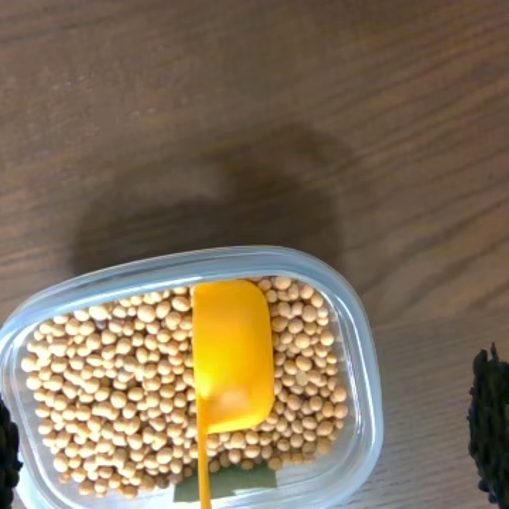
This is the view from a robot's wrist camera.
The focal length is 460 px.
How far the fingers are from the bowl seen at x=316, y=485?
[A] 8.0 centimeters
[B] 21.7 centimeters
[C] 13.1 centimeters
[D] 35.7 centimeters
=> [C] 13.1 centimeters
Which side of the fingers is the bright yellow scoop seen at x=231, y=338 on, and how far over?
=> right: 0.2 centimeters
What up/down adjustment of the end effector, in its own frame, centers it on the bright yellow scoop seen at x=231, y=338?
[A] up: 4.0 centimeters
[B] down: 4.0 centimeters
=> [B] down: 4.0 centimeters
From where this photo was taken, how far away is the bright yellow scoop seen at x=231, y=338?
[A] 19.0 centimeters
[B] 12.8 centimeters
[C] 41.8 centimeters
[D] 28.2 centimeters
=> [A] 19.0 centimeters
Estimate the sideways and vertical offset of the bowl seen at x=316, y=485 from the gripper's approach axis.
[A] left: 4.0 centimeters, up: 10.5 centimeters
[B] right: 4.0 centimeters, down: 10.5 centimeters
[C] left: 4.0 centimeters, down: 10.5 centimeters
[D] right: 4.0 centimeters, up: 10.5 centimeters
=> [B] right: 4.0 centimeters, down: 10.5 centimeters
